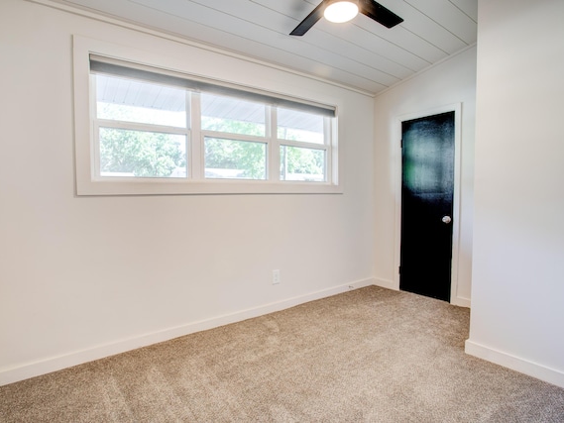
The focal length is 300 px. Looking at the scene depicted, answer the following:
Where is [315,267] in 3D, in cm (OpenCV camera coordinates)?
(37, 63, 335)

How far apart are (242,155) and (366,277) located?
229cm

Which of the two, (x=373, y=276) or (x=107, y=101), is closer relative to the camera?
(x=107, y=101)

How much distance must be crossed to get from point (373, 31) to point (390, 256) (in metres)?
2.50

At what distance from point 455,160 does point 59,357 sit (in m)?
3.83

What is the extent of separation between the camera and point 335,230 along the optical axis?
3.51 metres

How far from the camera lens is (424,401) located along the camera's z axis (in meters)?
1.68

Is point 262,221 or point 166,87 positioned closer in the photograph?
point 166,87

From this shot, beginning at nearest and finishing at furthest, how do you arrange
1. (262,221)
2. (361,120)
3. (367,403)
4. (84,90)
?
(367,403), (84,90), (262,221), (361,120)

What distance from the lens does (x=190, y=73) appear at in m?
2.44

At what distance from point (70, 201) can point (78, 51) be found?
1.01 metres

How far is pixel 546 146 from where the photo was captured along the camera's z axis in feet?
6.12

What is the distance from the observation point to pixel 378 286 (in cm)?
385

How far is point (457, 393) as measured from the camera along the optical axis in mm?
1751

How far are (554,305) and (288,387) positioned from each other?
5.58ft

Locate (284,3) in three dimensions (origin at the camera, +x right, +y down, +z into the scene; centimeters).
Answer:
(2, -150, 216)

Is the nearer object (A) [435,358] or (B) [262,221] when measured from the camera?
(A) [435,358]

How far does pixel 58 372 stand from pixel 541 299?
10.3 feet

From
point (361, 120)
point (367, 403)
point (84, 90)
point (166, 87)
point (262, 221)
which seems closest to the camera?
point (367, 403)

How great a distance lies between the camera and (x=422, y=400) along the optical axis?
1.69m

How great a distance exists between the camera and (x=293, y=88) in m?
3.07

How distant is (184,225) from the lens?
2.45 meters

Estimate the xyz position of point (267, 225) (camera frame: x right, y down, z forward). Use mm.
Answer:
(-148, 136, 2929)
